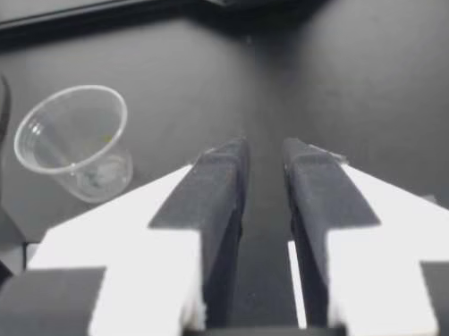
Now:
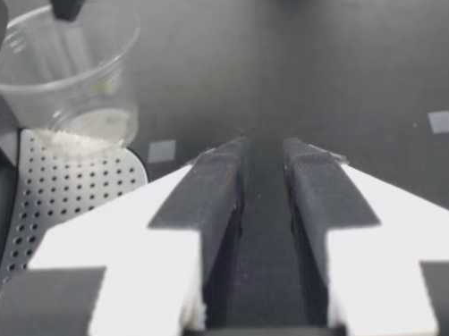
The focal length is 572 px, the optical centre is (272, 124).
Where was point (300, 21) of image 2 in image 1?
[287, 111]
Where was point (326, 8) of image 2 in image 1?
[310, 96]
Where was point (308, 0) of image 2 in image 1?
[292, 89]
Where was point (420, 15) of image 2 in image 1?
[399, 98]
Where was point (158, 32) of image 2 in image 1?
[155, 130]
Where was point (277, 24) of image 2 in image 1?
[265, 115]
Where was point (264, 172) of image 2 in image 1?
[258, 265]
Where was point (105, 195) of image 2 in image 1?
hidden
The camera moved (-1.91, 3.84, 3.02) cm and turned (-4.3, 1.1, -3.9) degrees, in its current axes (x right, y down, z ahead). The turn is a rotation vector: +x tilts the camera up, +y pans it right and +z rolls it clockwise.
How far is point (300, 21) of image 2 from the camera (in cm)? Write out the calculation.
Same point in image 1: (287, 111)
Lens distortion: small
Without the rotation = (287, 111) rotated by (4.3, -1.1, 3.9) degrees = (278, 69)
Disparity in y = 69 − 21 = 48 px
Pixels from centre = 69 − 124 = -55 px
Depth = (focal length × move down − pixels from centre × move ahead) / disparity = (572 × 3.84 − (-55) × 3.02) / 48 = (2196.48 − (-166.1)) / 48 = 2362.58 / 48 = 49.2 cm
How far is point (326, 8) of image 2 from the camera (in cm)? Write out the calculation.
Same point in image 1: (310, 96)
Lens distortion: small
Without the rotation = (310, 96) rotated by (4.3, -1.1, 3.9) degrees = (302, 55)
Disparity in y = 55 − 8 = 47 px
Pixels from centre = 55 − 124 = -69 px
Depth = (focal length × move down − pixels from centre × move ahead) / disparity = (572 × 3.84 − (-69) × 3.02) / 47 = (2196.48 − (-208.38)) / 47 = 2404.86 / 47 = 51.2 cm
